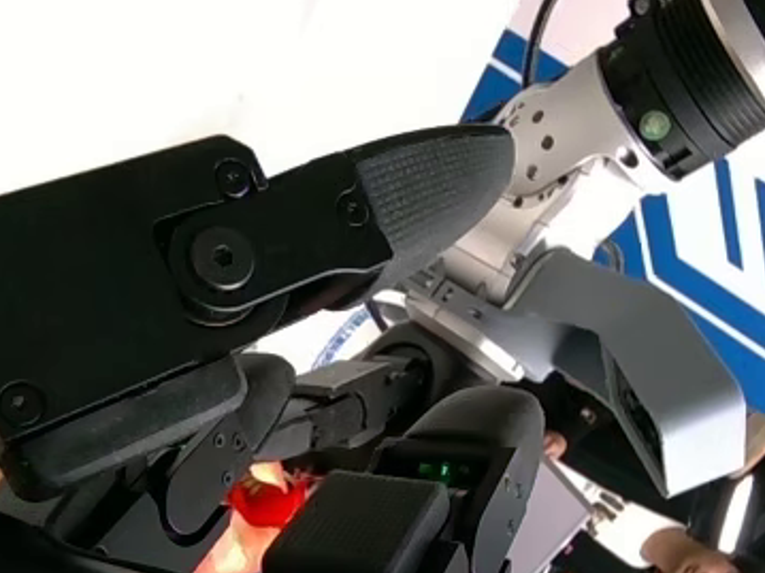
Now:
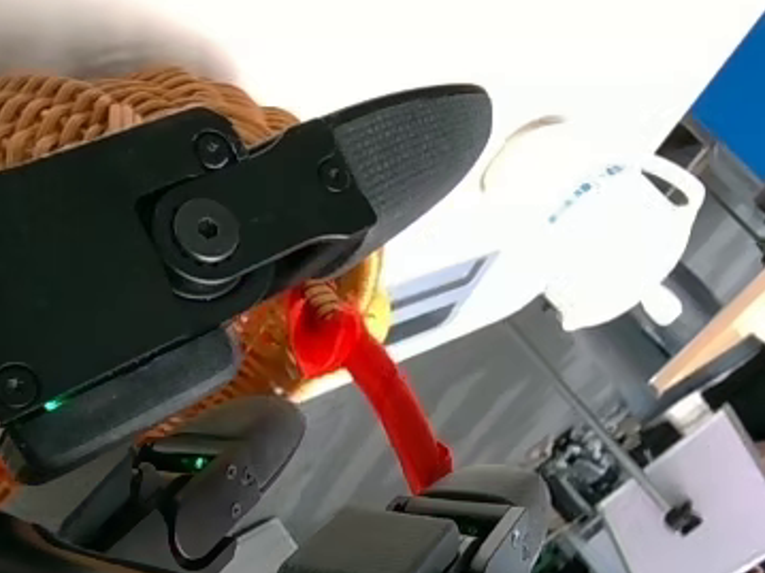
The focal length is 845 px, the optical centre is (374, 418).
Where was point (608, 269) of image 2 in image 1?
hidden
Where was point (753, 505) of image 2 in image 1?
[548, 496]
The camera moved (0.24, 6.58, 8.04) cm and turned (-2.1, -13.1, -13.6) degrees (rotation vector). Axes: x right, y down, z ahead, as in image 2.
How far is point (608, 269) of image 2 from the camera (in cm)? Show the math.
In image 1: hidden, so can't triangulate
Estimated depth ≈ 44.3 cm
